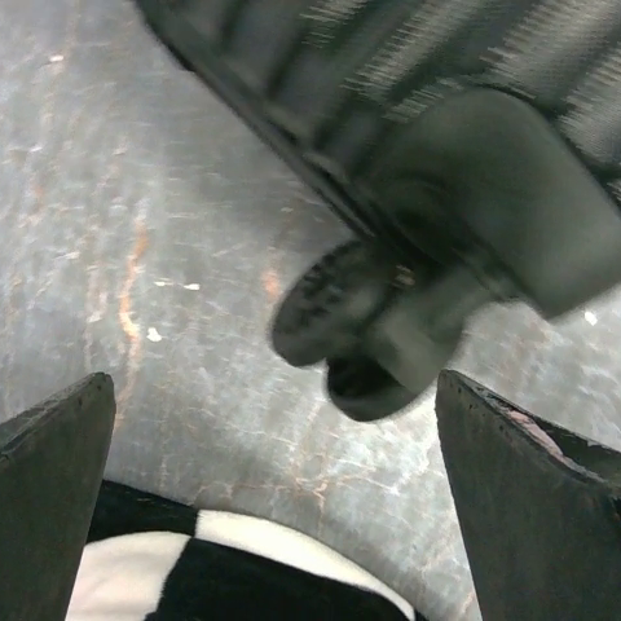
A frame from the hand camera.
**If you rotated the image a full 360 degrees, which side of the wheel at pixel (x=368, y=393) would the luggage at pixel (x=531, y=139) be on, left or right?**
Right.

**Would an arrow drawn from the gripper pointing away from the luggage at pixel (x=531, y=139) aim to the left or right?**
Left.

